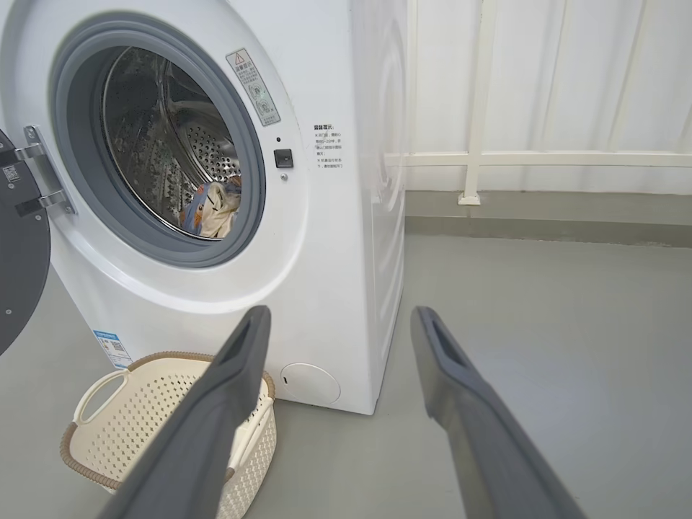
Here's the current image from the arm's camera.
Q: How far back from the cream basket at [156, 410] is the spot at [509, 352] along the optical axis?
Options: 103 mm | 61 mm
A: 103 mm
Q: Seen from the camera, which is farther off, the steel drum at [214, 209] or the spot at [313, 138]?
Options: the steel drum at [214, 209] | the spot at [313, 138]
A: the steel drum at [214, 209]
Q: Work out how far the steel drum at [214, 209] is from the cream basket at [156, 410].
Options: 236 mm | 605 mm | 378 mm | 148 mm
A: 378 mm
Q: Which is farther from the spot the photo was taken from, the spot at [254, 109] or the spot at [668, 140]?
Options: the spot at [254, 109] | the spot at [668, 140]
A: the spot at [668, 140]
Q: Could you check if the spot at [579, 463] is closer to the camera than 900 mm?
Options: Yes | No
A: Yes
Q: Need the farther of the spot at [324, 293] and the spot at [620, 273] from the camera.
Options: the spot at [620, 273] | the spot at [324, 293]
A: the spot at [620, 273]
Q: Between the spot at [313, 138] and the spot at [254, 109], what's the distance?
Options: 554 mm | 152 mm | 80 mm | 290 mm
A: 80 mm
